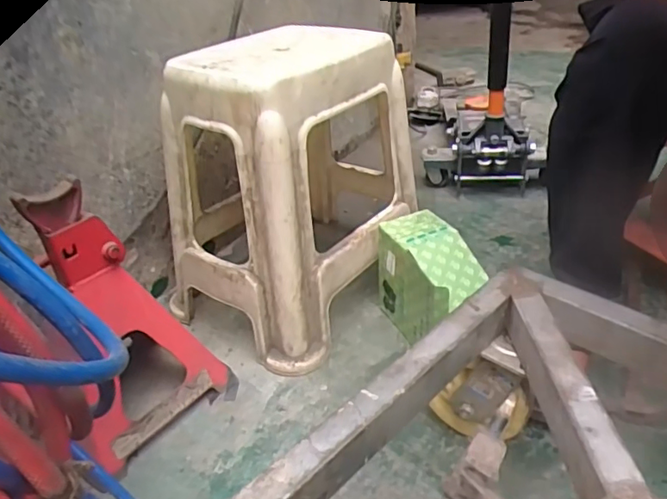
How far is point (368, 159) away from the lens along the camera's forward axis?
171.8cm

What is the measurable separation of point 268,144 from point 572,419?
0.49m

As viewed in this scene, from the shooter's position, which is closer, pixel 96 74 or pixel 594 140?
pixel 594 140

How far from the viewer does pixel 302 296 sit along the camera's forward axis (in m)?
0.88

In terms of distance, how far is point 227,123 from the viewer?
798 millimetres

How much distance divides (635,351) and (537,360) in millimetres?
111

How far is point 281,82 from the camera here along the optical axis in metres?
0.75

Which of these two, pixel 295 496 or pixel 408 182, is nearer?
pixel 295 496

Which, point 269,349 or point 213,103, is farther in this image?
point 269,349

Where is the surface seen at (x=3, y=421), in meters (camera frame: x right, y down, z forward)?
(-0.188, 0.098, 0.320)

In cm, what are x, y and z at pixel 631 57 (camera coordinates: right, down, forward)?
(32.9, -21.3, 61.8)

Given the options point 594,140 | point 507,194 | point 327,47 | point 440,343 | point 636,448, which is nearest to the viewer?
point 440,343

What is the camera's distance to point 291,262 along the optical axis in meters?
0.85

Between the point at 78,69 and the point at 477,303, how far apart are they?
0.68 meters

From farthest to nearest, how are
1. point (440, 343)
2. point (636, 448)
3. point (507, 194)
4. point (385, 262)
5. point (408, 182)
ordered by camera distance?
point (507, 194) → point (408, 182) → point (385, 262) → point (636, 448) → point (440, 343)

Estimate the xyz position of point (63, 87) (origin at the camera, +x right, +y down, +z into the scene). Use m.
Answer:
(-0.407, -0.245, 0.843)

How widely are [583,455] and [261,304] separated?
0.53m

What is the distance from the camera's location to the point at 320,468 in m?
0.47

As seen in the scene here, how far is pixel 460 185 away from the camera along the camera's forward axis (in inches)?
54.56

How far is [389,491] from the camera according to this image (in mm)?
717

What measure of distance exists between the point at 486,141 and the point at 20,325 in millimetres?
1124

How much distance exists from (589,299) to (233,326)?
2.028 ft

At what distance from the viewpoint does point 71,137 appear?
34.37 inches
